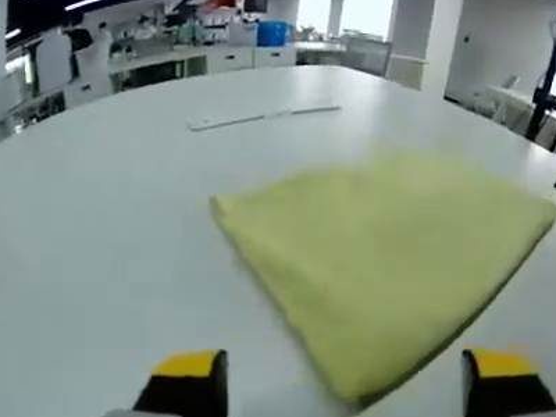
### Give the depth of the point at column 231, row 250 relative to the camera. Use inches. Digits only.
9.2

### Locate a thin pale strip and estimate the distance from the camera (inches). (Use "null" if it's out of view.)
column 263, row 116, 20.5 in

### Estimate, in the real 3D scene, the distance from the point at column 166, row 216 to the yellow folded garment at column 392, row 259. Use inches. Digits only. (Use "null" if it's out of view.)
8.4

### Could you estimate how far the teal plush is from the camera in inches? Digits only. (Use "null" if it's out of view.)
null

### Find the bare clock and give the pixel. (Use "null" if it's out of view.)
null

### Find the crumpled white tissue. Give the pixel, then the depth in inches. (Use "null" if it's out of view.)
null

